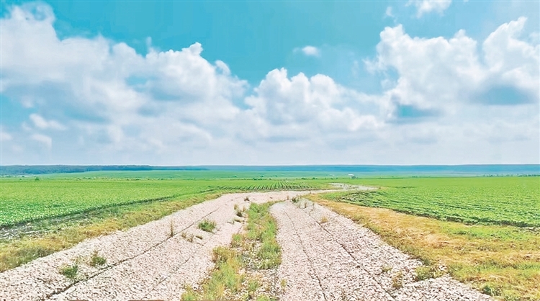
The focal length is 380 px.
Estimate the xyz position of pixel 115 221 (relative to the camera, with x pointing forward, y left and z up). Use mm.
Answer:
(36719, 15075, -6923)

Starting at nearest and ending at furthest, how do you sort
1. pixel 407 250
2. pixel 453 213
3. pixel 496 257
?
1. pixel 496 257
2. pixel 407 250
3. pixel 453 213

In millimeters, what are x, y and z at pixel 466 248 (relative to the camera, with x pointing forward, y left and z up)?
(25031, -13103, -6492)

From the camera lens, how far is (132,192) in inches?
3036

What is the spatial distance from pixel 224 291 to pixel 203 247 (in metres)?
11.4

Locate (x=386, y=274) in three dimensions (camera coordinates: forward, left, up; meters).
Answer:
(22.91, -7.08, -7.56)

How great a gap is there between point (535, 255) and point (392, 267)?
8.07m

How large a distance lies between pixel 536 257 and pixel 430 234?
29.5 feet

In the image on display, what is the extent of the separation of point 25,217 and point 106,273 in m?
20.1

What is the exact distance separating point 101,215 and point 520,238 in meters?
38.5

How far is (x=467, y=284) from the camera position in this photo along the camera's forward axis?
61.4ft

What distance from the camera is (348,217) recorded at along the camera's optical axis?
44.5 m

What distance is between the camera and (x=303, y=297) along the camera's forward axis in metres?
22.1

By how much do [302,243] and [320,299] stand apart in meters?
13.7

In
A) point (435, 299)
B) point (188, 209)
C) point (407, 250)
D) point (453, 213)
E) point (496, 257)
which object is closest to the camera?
point (435, 299)

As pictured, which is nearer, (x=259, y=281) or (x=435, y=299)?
(x=435, y=299)

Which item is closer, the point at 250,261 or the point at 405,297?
the point at 405,297

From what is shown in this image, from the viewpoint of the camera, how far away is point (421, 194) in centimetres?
7688

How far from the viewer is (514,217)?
37.8 meters

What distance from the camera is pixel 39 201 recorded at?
53000 mm

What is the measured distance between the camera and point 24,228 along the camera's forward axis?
3253 cm

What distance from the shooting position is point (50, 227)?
32531mm
